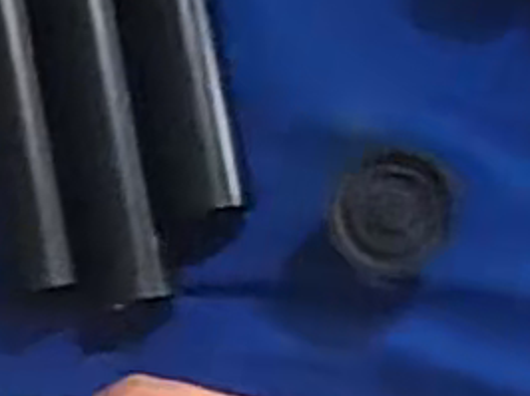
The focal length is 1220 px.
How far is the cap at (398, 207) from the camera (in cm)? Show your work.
Edges: (390, 148), (390, 283)
True span ≈ 3.8 cm
Apparent span = 283 - 148 = 135 px
Distance from the camera = focal length · true span / apparent span = 1220 · 3.8 / 135 = 34.3 cm
